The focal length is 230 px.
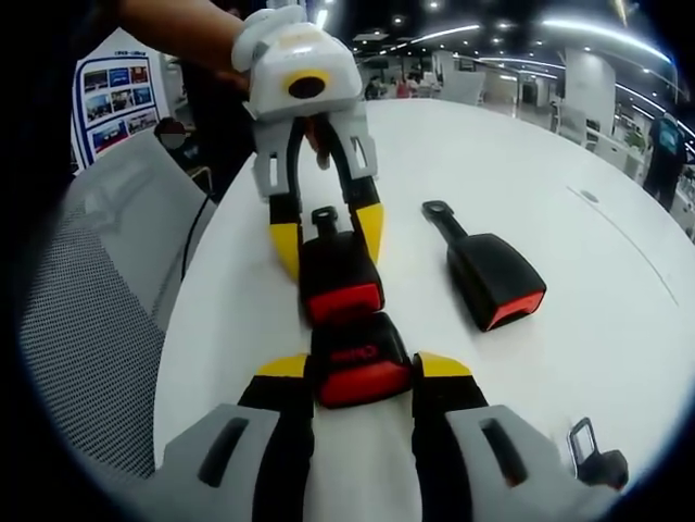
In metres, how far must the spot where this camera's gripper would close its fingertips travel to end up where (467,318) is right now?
0.076

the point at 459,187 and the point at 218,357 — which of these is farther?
the point at 459,187

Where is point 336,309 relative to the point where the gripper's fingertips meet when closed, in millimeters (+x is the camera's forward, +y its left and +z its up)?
(6, 14, 32)

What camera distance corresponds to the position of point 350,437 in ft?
0.305

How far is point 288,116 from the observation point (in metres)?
0.138

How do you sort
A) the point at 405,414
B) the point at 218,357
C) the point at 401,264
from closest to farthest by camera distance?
the point at 405,414 → the point at 218,357 → the point at 401,264

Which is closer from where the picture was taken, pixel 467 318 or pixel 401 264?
pixel 467 318

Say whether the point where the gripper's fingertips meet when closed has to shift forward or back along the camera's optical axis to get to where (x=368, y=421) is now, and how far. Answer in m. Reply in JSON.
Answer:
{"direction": "back", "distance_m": 0.026}

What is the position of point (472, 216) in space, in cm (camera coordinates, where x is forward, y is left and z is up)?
(22.1, -12.8, 4.4)

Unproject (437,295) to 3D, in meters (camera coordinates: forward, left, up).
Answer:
(0.156, -0.060, -0.026)

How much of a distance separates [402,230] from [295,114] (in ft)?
0.461

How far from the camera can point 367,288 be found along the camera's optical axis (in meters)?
0.133

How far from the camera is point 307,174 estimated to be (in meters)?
0.362

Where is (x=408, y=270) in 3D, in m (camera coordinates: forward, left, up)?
(0.177, -0.043, -0.009)

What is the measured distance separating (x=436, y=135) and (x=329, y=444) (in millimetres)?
587

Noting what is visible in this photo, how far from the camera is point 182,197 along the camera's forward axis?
0.277 meters

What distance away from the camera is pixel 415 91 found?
3808 mm

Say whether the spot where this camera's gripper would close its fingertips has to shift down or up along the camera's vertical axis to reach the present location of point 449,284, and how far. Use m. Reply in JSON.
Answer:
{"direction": "up", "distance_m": 0.042}

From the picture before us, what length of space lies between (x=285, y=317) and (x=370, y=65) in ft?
21.045

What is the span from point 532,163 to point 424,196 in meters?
0.322

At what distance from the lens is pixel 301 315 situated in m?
0.158

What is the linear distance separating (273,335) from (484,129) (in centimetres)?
72.3

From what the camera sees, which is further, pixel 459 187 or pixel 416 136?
pixel 416 136

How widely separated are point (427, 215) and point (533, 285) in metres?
0.140

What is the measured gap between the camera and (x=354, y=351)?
0.362 ft

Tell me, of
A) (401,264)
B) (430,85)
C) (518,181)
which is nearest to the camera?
(401,264)

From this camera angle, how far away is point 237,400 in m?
0.111
